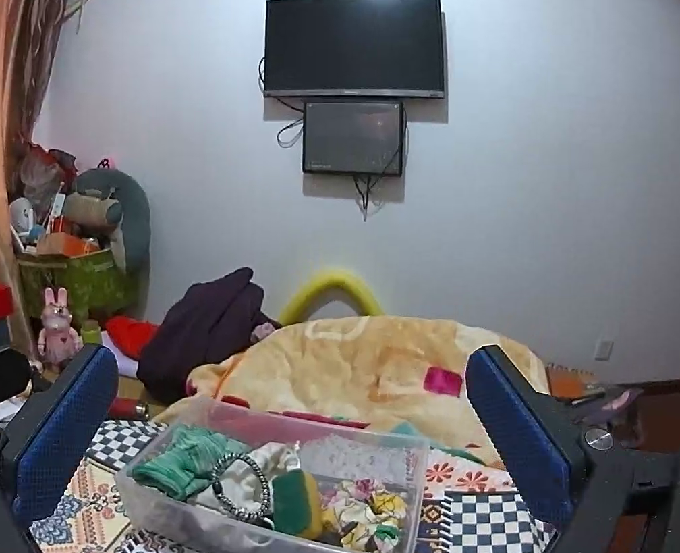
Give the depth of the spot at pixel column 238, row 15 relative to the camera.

Looks like 155 cm.

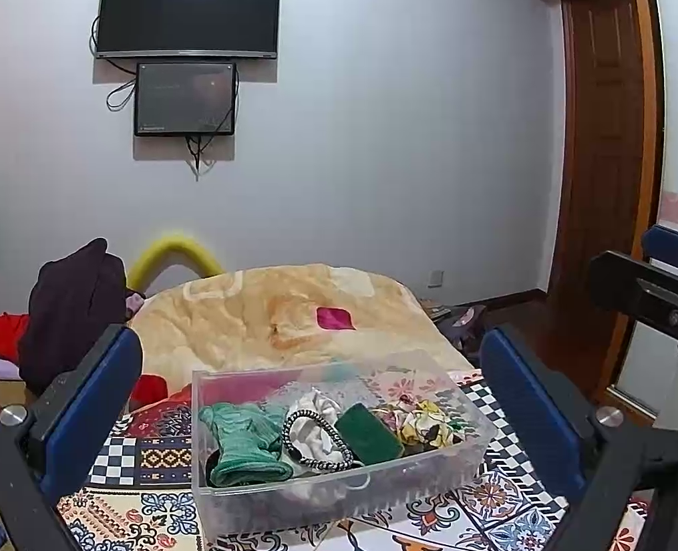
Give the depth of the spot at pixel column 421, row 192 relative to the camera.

Looks like 194 cm.

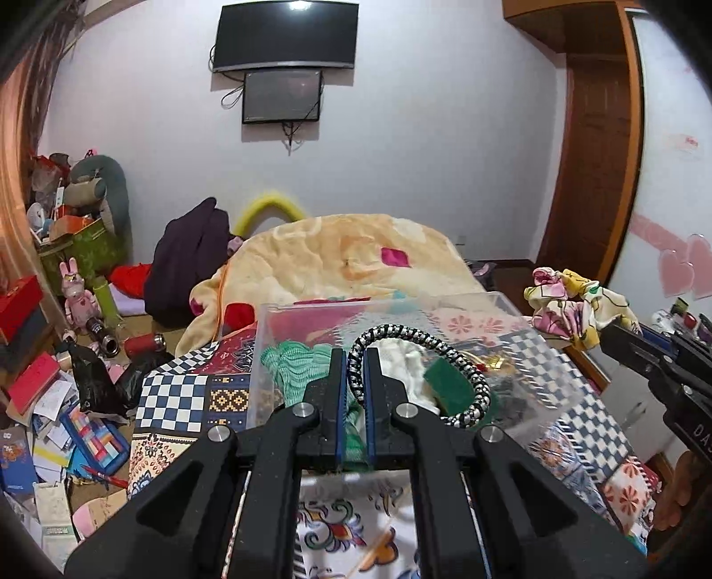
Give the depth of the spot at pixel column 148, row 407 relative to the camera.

Looks like 20 cm.

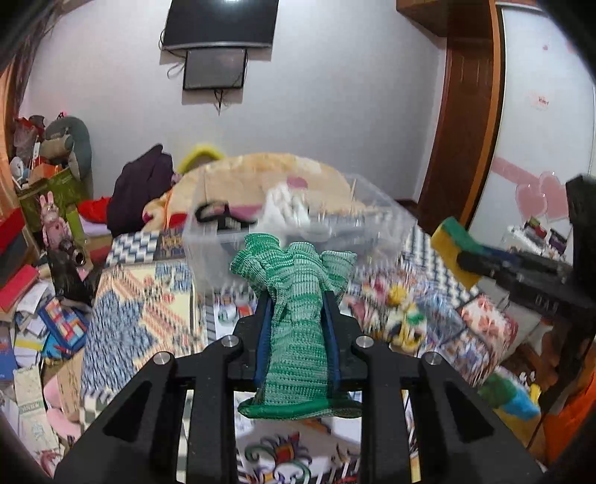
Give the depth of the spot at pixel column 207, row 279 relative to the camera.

Looks like 21 cm.

